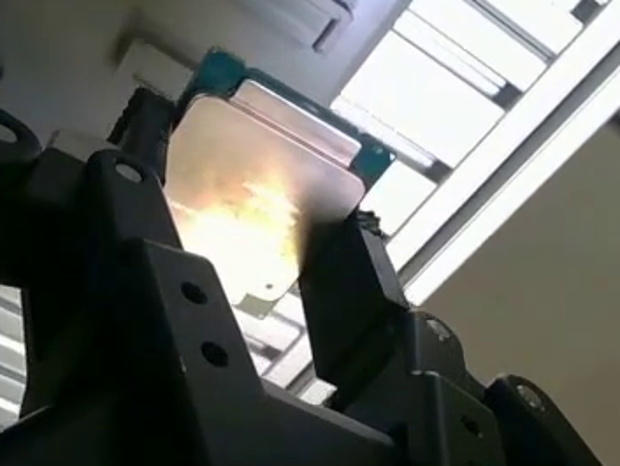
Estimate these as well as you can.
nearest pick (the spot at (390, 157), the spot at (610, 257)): spot at (390, 157)
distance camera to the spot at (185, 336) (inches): 3
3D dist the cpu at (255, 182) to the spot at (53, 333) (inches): 2
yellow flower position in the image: No yellow flower in view
